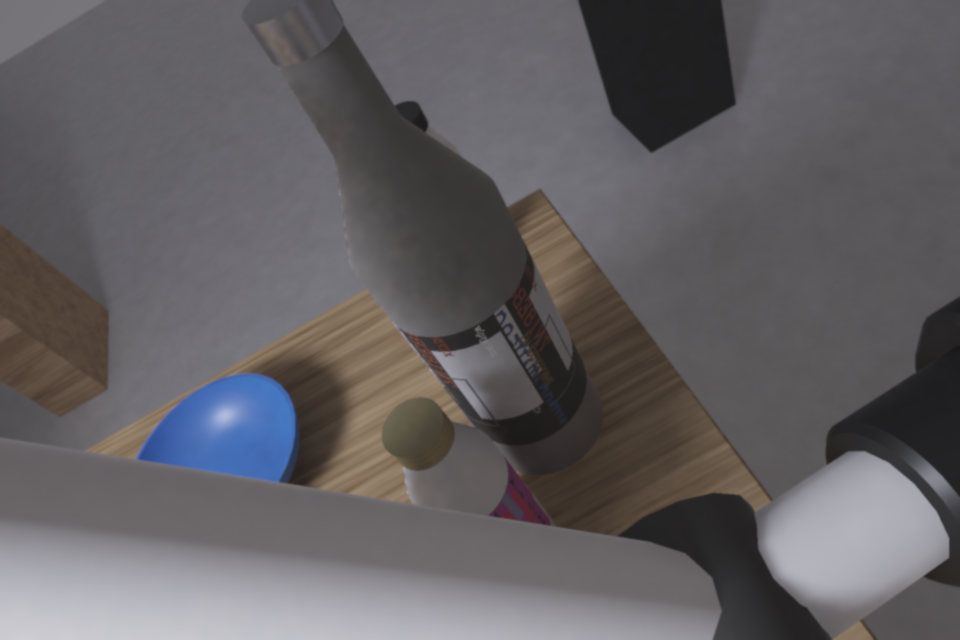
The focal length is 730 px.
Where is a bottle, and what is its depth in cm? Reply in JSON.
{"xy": [437, 249], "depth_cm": 30.4}
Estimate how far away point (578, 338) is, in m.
0.499
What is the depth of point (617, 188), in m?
1.718
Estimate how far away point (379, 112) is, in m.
0.278
